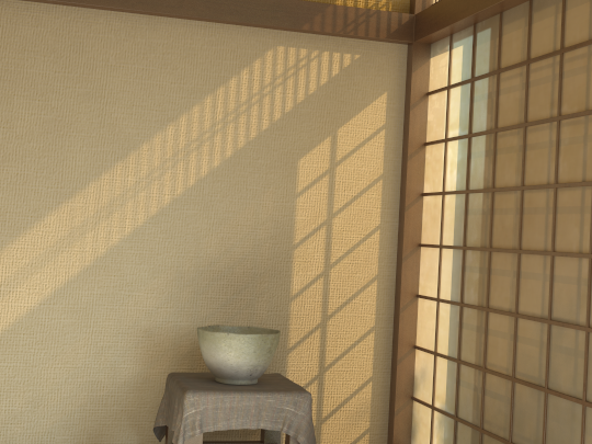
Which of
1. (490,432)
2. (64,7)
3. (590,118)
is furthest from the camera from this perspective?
(64,7)

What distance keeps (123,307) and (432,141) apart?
1663 mm

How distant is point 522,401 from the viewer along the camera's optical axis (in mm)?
3724

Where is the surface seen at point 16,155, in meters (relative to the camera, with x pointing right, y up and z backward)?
(-1.24, 0.30, -4.36)

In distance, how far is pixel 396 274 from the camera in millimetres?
4826

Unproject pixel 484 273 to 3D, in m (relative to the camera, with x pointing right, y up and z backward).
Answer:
(0.79, -0.22, -4.10)

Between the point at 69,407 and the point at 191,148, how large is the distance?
1300 mm

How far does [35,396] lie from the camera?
439 centimetres

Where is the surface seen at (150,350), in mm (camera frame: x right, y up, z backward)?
(-670, -592, -4521)

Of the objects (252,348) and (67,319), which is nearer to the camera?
(252,348)

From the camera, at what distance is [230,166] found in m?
4.62

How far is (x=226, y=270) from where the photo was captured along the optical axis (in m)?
4.61

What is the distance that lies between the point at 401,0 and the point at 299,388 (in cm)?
202

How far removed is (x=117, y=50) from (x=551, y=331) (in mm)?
2318

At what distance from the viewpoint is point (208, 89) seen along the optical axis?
4.59 metres

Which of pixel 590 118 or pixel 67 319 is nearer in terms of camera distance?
pixel 590 118

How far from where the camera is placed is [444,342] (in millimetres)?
4450

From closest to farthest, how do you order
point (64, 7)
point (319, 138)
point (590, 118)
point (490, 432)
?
point (590, 118)
point (490, 432)
point (64, 7)
point (319, 138)

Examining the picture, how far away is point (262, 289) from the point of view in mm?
4658

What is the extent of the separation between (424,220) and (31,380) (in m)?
1.98

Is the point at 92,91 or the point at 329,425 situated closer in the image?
the point at 92,91

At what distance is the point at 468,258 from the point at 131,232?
1.54 metres

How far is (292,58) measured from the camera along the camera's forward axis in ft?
15.4
